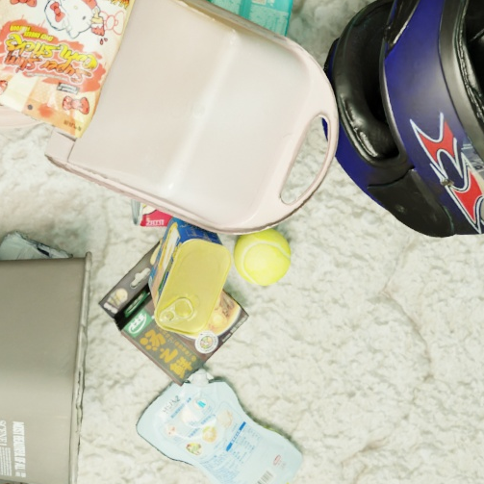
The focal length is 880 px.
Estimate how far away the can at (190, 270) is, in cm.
90.2
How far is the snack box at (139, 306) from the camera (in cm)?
98.9
